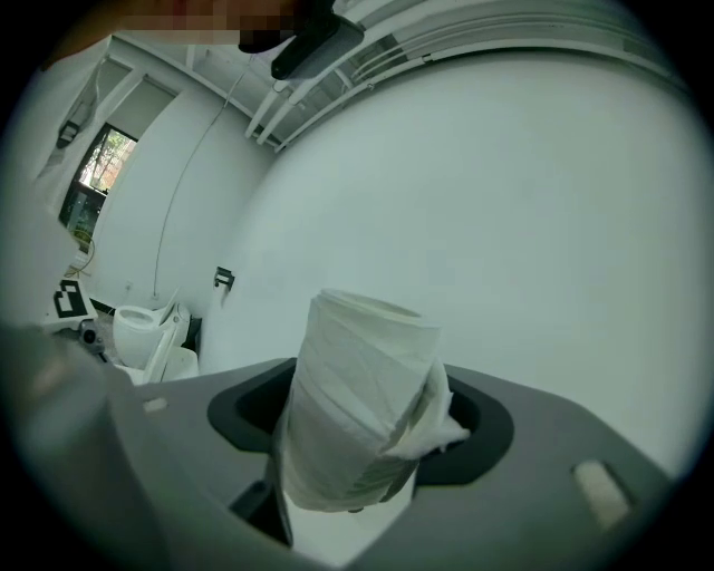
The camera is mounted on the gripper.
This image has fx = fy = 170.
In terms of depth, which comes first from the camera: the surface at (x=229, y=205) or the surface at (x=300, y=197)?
the surface at (x=300, y=197)
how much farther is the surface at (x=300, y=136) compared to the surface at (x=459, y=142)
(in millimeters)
1251 mm
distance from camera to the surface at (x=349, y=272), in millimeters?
355 mm
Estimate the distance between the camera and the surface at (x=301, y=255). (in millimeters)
495 mm
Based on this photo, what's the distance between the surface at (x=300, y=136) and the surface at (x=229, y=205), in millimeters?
1183 mm
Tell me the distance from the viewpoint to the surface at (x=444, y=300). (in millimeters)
227 mm
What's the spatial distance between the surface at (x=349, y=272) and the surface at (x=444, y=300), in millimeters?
197 mm
